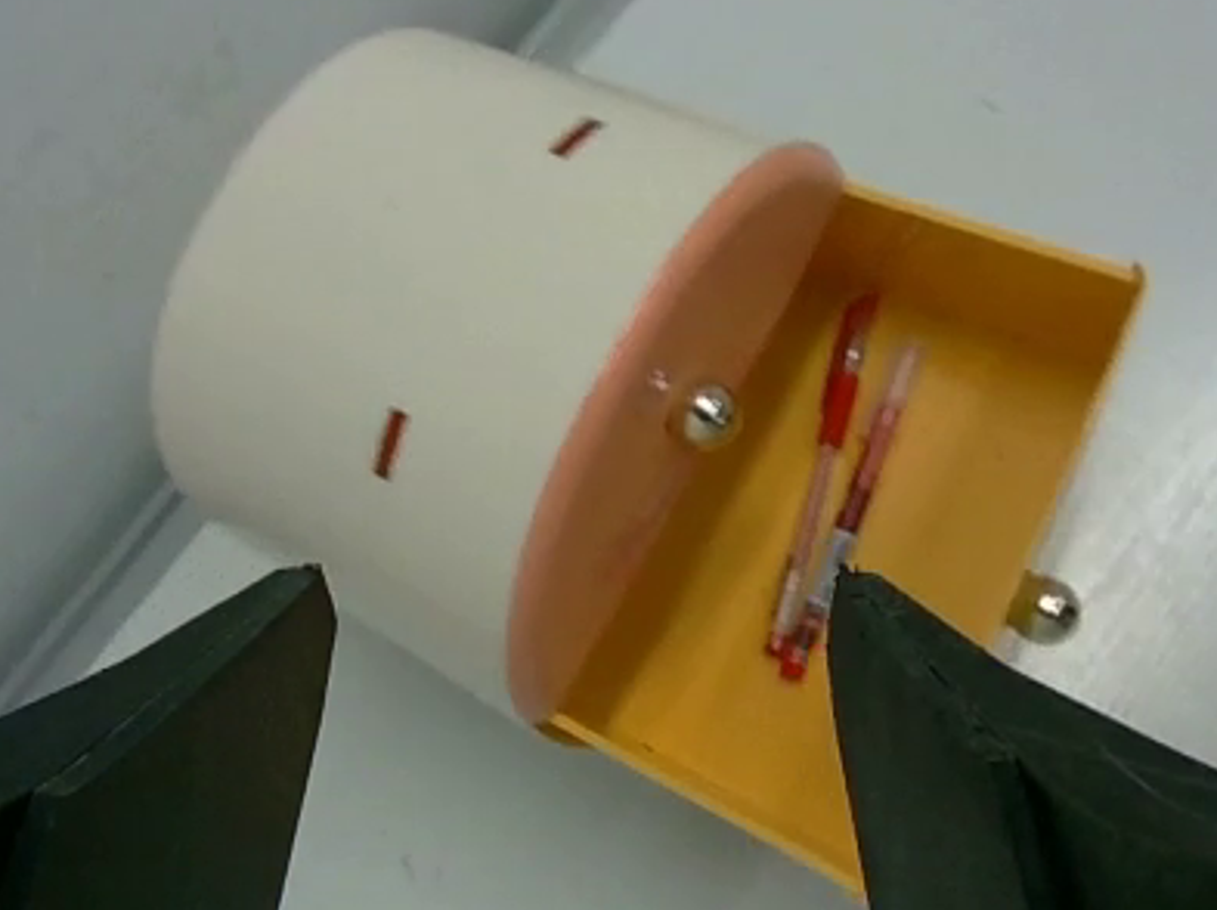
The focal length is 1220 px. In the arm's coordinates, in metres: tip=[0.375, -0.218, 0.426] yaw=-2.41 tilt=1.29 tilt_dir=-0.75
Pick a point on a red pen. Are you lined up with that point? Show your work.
Red pen: at (846, 354)
Spot straight below the gripper: (897, 853)
Error right in the picture ≈ 0.009 m (as if seen from straight overhead; perspective puts the point's pixel left of the landing spot)
Error up in the picture ≈ 0.180 m
Picture right, in the arm's axes = (cos(yaw), sin(yaw)) = (cos(-2.41), sin(-2.41)) = (-0.744, -0.668)
Picture up, in the arm's axes = (-sin(yaw), cos(yaw)) = (0.668, -0.744)
Move = error right · picture right + error up · picture up = 0.009 · (-0.744, -0.668) + 0.180 · (0.668, -0.744) = (0.114, -0.140) m
New position = tip + move = (0.375, -0.218) + (0.114, -0.140) = (0.489, -0.358) m
Length of the move = √(0.114² + (-0.140)²) = 0.181 m
Lined up (within 0.02 m)? 0.181 ≥ 0.02, so no
